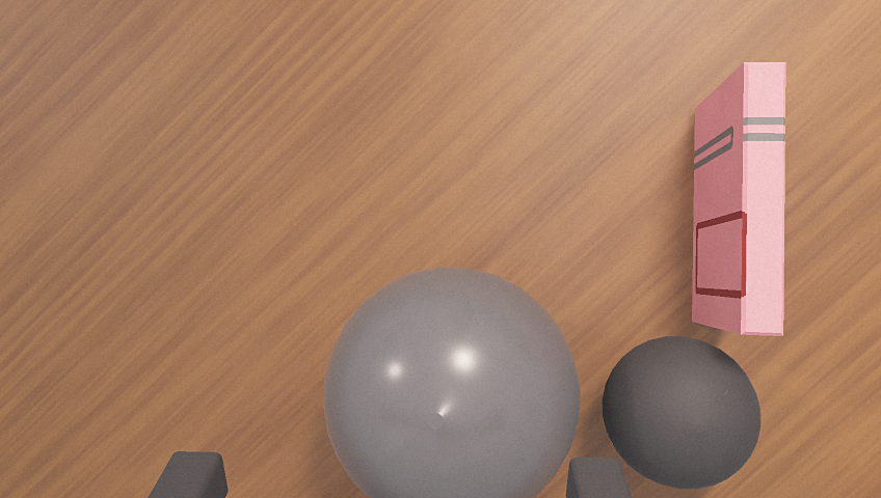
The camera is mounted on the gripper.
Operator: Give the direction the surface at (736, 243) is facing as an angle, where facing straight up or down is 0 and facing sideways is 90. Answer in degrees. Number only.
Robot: 90
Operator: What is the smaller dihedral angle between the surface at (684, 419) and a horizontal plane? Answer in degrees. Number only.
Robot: 10
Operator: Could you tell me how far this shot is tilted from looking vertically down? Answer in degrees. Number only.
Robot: 7
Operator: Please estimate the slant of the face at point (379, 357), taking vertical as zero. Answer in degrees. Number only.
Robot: 53
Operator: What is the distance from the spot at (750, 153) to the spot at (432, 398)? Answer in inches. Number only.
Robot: 4
